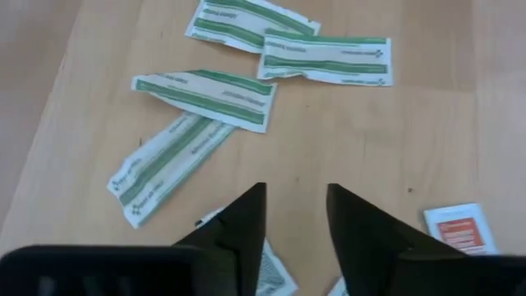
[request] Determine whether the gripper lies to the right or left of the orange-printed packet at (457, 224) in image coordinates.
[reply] Left
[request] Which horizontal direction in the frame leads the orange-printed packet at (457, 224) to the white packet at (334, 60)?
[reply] Left
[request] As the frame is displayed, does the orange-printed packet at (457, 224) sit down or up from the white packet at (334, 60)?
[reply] Down
